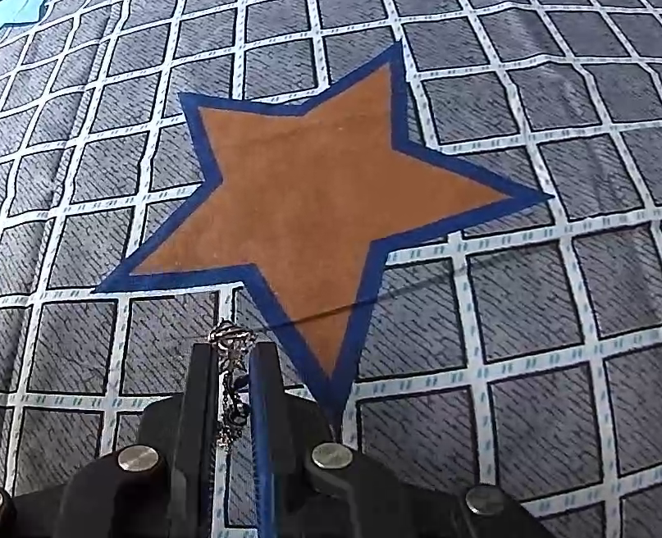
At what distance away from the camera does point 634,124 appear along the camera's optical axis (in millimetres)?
178

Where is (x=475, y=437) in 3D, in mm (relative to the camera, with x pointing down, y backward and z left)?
(49, -138, -43)

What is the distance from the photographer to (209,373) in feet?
0.35

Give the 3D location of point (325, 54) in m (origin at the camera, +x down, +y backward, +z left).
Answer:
(-0.099, -0.220, 0.000)

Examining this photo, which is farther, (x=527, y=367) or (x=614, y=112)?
(x=614, y=112)

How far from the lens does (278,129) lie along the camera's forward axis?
20.1 cm

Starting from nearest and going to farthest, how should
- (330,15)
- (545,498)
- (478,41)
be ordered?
(545,498)
(478,41)
(330,15)

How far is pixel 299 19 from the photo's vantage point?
0.776 feet

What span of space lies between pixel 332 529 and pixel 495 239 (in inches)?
4.74

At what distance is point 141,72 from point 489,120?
0.17 m

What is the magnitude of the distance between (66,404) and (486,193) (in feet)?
0.55

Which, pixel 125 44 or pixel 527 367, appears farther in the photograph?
pixel 125 44

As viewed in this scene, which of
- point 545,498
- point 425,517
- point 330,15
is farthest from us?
point 330,15

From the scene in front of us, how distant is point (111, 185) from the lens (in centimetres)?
20.1

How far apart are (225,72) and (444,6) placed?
117 millimetres

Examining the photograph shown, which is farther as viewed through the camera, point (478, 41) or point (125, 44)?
point (125, 44)

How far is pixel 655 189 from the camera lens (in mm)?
163

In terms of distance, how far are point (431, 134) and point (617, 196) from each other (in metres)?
0.08

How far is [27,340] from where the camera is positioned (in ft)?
0.55

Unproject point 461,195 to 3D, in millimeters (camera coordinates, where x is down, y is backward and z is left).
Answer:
(-25, -175, -47)

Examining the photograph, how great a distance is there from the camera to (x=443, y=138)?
0.619 feet

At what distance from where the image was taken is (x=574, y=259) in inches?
6.20

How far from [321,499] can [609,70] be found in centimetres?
21.6
